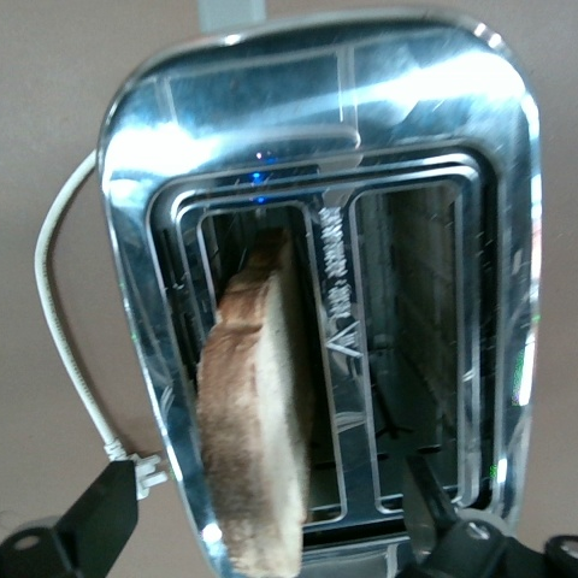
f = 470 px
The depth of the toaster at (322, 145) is 146 mm.
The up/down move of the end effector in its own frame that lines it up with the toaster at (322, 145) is 110 mm up.
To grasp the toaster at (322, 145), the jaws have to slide right.
